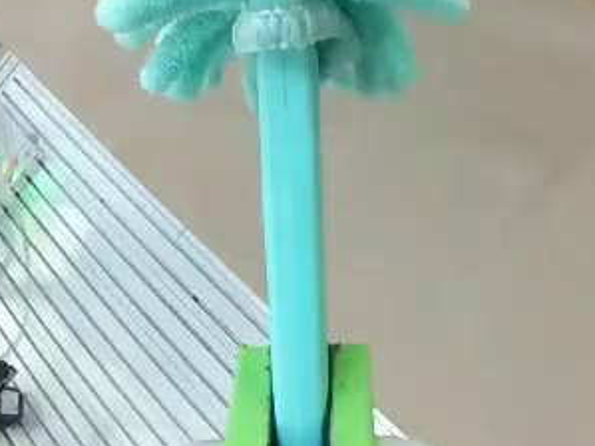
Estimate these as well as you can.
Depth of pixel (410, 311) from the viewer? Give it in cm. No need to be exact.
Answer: About 59 cm.
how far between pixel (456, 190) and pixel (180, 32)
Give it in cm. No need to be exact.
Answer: About 51 cm.
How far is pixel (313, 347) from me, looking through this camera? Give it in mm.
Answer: About 119 mm.
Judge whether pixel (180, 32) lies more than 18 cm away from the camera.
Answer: No.
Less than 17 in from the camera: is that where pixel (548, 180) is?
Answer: No.
